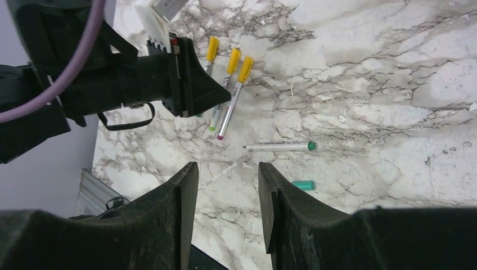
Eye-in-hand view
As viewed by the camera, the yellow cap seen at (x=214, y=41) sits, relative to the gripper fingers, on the left.
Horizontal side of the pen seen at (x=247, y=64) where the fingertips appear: left
